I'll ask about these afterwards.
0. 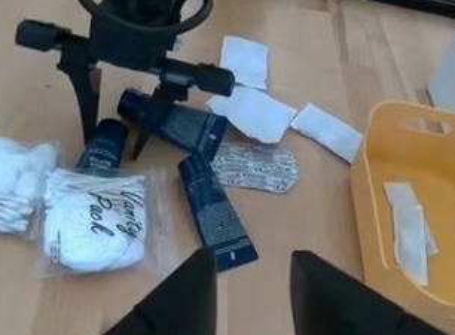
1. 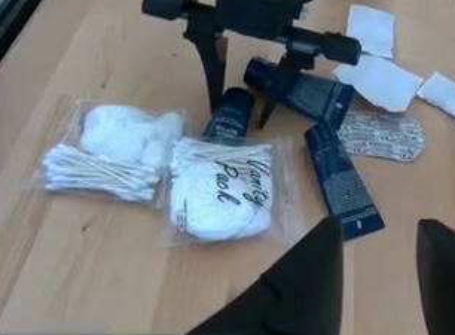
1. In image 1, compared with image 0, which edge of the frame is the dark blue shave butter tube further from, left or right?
left
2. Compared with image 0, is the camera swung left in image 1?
yes
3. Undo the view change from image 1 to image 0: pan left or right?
left
